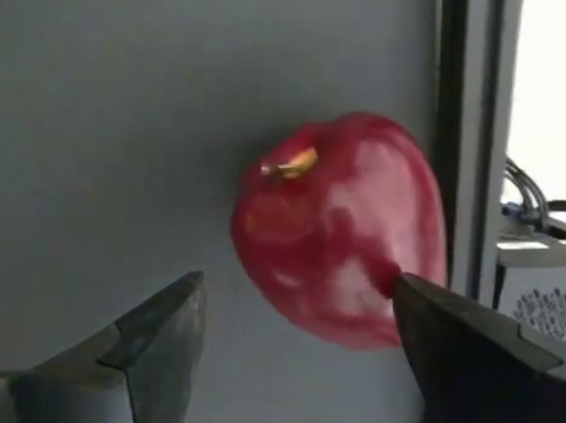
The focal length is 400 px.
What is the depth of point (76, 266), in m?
0.168
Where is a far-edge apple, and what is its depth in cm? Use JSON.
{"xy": [341, 227], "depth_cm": 10.6}
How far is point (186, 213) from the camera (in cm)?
16.4
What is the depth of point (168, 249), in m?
0.169
